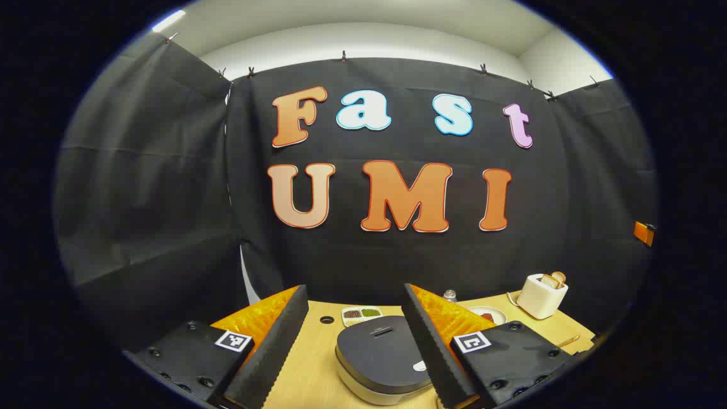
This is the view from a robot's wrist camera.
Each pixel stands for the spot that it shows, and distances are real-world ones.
### Straight-line distance, pixel (450, 96) to pixel (322, 260)?
Going straight from pixel (450, 96) to pixel (322, 260) covers 1.036 m.

### Need depth of pixel (278, 174) from the camera.
The camera depth at pixel (278, 174) is 0.841 m.

### At what distance from the camera does pixel (359, 165) appear?
Pixel (359, 165) is at a depth of 0.789 m.

### 0.5 m: is pixel (312, 134) farther than that from the camera? Answer yes or no.
yes

### Does pixel (279, 288) sit beyond the 0.5 m mark from the camera? Answer yes or no.
yes

